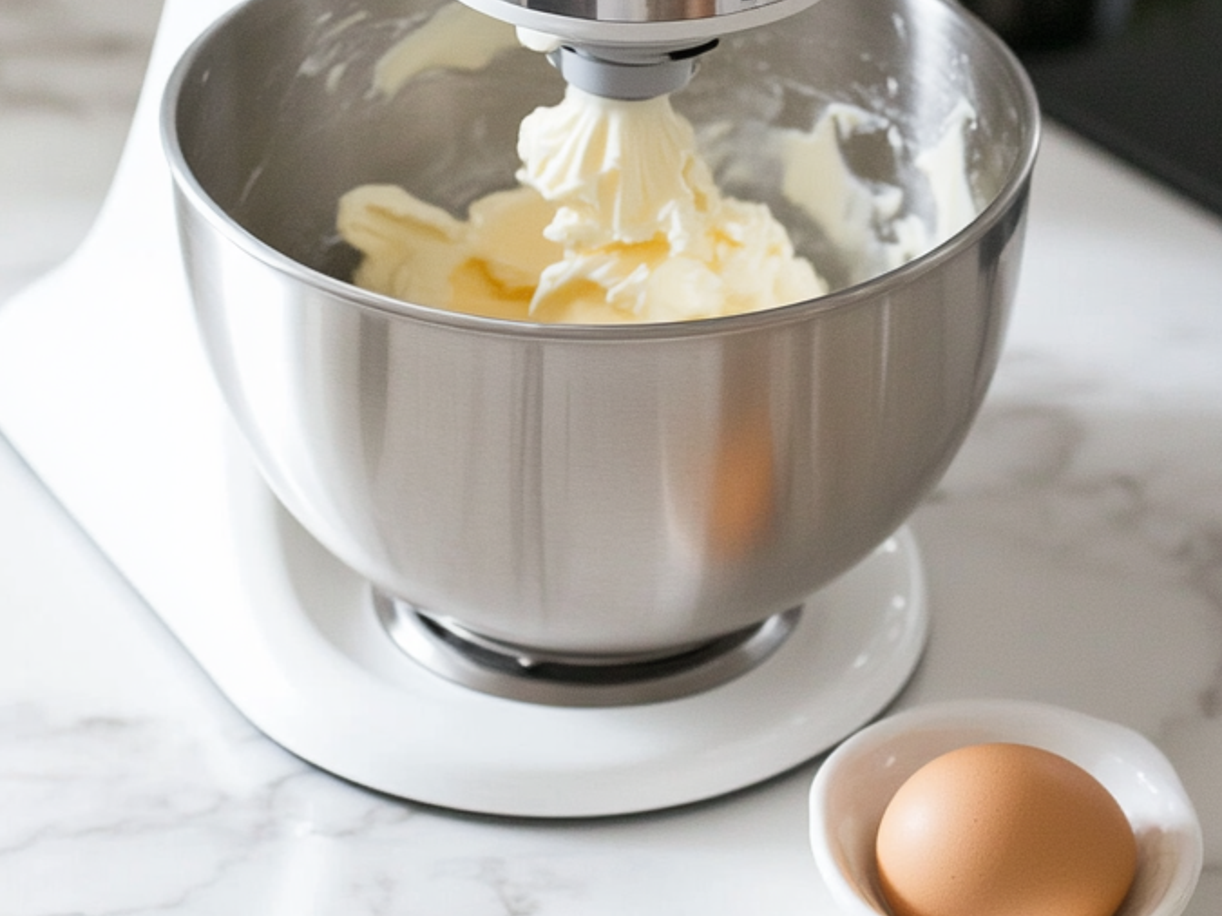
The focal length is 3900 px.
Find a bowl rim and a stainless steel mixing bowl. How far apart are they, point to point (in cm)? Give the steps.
Bowl rim: pixel (603, 330), depth ≈ 91.8 cm
Stainless steel mixing bowl: pixel (585, 415), depth ≈ 93.1 cm
Gap across the image ≈ 2.1 cm
Depth gap = 93.1 - 91.8 = 1.3 cm
Straight-line distance = √(gap across the image² + depth gap²) = √(2.1² + 1.3²) = 2.5 cm
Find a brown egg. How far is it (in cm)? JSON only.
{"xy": [1003, 853], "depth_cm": 92.2}
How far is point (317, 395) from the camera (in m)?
0.96
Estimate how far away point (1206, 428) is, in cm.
118.8
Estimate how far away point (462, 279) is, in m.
1.08
